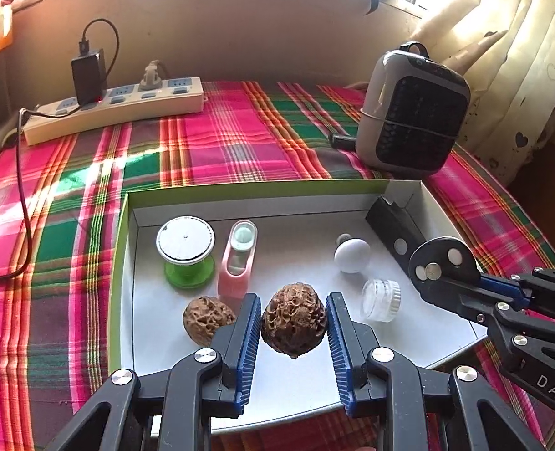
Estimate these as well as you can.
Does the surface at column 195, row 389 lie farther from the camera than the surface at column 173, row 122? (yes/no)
no
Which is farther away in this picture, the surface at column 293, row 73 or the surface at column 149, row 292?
the surface at column 293, row 73
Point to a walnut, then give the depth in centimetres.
column 294, row 321, 10.3 centimeters
